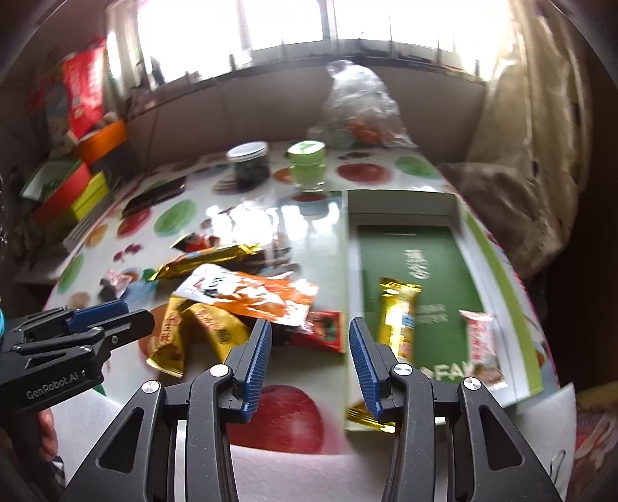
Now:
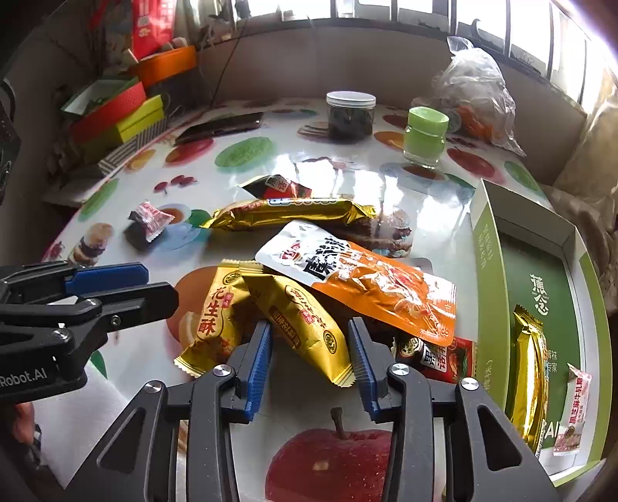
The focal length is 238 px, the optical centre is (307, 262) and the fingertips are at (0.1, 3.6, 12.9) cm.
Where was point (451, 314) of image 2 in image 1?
[307, 302]
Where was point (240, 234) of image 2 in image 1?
[175, 280]
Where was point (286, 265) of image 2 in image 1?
[192, 294]
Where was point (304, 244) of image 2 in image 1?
[204, 279]
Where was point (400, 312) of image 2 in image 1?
[263, 308]
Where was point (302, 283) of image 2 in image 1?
[206, 300]
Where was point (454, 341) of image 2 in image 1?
[319, 314]
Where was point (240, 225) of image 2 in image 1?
[173, 274]
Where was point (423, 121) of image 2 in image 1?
[300, 155]
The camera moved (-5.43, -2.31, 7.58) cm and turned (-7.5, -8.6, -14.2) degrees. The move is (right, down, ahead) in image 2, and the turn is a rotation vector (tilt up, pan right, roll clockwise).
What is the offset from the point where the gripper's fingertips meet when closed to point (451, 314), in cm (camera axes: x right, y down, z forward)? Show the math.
Match in image 1: (307, 302)
Lens distortion: too large to triangulate
Estimated depth: about 11.7 cm
Right of the camera: about 8.3 cm
Down from the camera: about 3.0 cm
From the fingertips = (right, down, depth) - fingertips = (8.3, 3.0, 11.7) - (0.1, 3.6, 12.9) = (8.2, -0.6, -1.2) cm
Between the fingers? no
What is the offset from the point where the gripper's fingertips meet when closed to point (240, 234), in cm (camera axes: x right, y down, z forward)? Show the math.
Match in image 1: (175, 280)
Lens distortion: too large to triangulate
Estimated depth: about 18.7 cm
Right of the camera: about -5.4 cm
Down from the camera: about -2.3 cm
From the fingertips = (right, down, depth) - fingertips = (-5.4, -2.3, 18.7) - (0.1, 3.6, 12.9) = (-5.5, -5.9, 5.8) cm
Between the fingers? no
